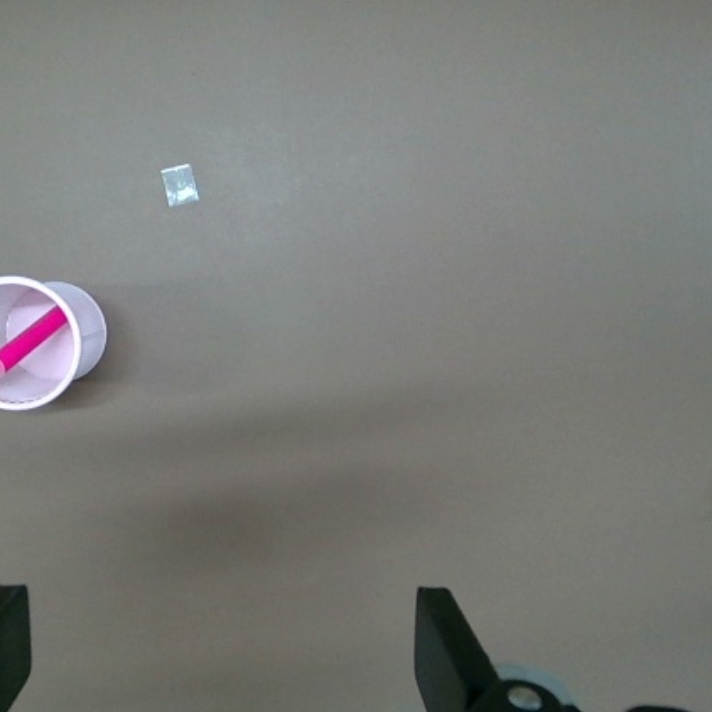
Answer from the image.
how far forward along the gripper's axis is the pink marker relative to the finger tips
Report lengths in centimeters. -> 28.2
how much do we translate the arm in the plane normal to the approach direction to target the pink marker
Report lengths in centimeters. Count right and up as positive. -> (-17.1, 3.2)
